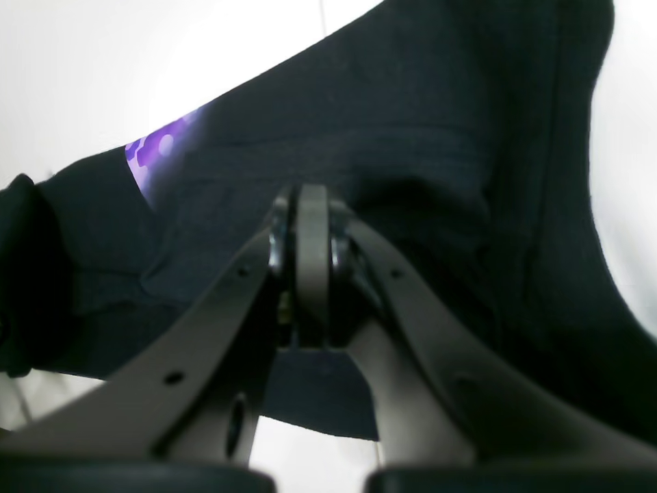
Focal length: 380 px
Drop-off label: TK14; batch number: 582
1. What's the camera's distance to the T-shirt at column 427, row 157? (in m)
0.16 meters
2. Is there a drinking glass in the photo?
No, there isn't.
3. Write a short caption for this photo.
Gripper over crumpled dark fabric
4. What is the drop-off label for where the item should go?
The drop-off label is TK14.
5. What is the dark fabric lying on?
A white surface
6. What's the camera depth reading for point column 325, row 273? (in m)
0.09 meters
